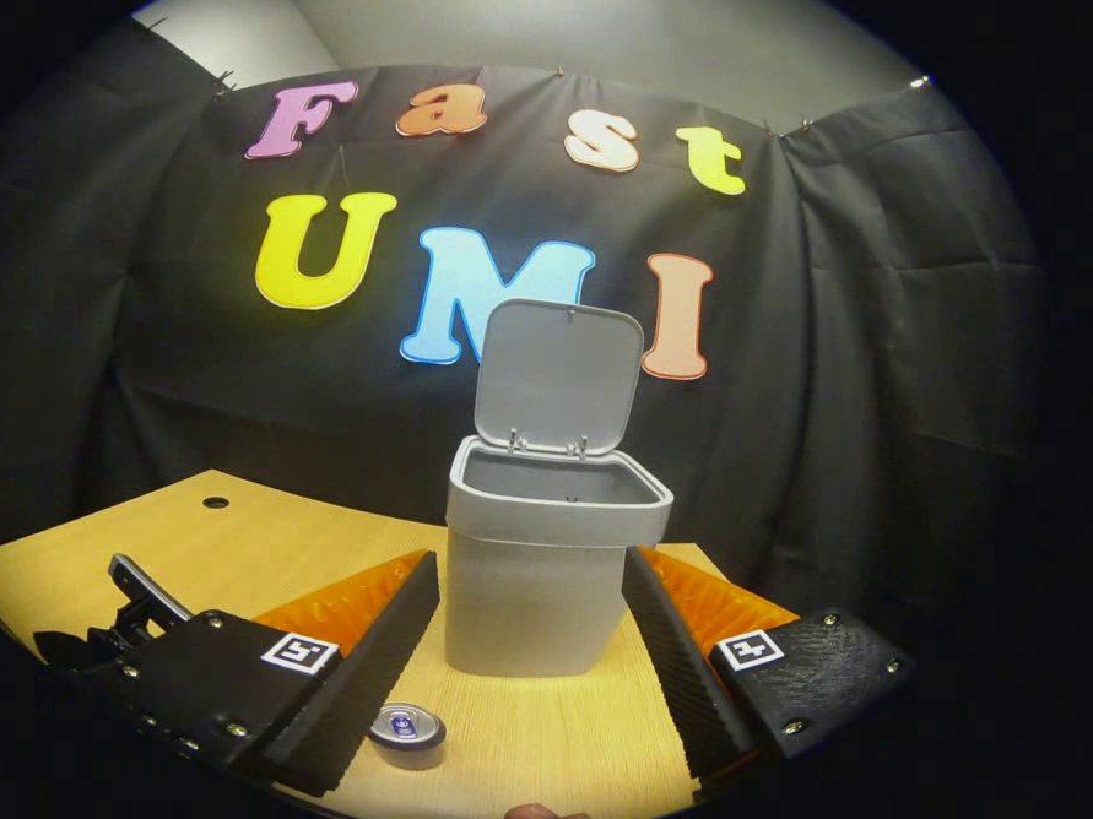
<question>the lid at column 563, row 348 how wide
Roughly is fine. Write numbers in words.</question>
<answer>eight inches</answer>
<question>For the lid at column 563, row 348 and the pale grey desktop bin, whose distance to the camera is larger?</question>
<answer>the lid</answer>
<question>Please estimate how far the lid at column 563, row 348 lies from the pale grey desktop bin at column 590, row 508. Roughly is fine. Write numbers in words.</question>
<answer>nine inches</answer>
